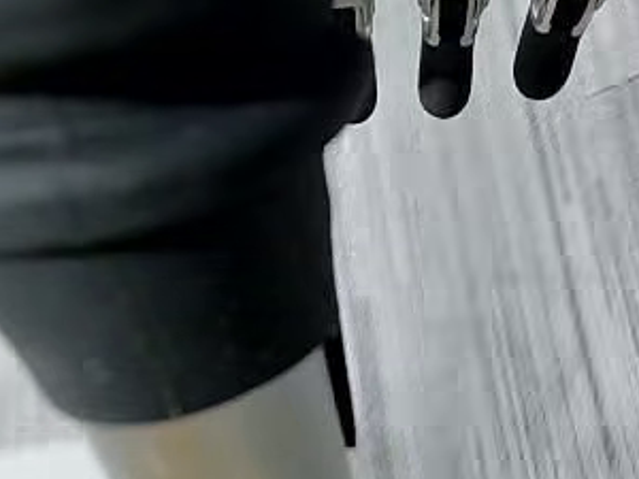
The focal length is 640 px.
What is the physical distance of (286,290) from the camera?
0.249ft

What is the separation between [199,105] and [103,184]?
12mm

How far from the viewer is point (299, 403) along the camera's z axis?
0.271 feet

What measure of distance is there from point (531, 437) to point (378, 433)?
186 mm

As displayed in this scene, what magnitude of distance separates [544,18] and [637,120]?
43.9 centimetres

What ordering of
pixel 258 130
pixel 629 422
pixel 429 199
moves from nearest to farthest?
1. pixel 258 130
2. pixel 629 422
3. pixel 429 199

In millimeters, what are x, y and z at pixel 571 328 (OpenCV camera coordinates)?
(222, 80, 546)

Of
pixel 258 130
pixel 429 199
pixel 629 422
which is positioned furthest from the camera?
pixel 429 199

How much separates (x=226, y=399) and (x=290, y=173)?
2.8cm

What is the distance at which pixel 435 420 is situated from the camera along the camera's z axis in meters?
0.648

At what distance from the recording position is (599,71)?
1.774 ft

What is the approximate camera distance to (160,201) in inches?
2.56

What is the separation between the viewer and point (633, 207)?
511mm

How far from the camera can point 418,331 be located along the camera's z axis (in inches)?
26.37

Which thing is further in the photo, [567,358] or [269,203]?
[567,358]

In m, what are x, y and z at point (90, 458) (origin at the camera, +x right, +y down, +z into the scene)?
(-0.238, 0.231, 0.724)

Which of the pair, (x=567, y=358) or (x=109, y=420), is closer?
(x=109, y=420)

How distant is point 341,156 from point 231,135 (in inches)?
28.15

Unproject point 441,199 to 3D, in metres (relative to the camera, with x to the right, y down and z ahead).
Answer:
(0.127, -0.041, 0.659)

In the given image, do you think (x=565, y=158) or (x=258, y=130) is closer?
(x=258, y=130)

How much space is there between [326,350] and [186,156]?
3.5 centimetres

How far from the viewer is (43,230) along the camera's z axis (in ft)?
0.218

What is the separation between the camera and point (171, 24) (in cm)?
5.7
